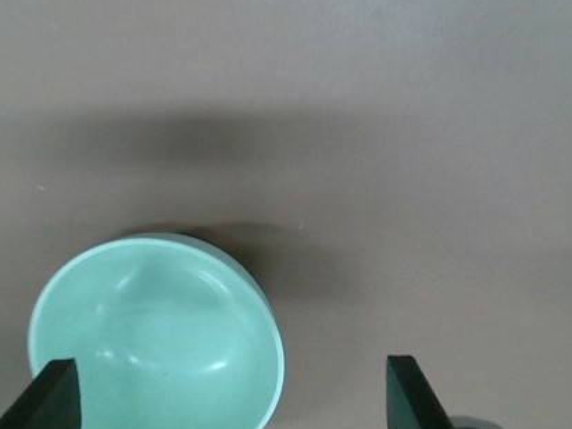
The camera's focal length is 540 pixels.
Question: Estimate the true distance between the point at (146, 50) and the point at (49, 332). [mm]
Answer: 165

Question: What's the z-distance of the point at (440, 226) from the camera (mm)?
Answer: 310

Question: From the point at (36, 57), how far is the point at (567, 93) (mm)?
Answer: 291

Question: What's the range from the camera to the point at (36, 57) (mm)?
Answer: 290

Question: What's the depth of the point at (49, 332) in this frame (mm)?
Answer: 299

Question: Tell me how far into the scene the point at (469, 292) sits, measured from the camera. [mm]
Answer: 321

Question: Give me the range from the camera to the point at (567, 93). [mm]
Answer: 285

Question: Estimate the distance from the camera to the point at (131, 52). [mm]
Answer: 287

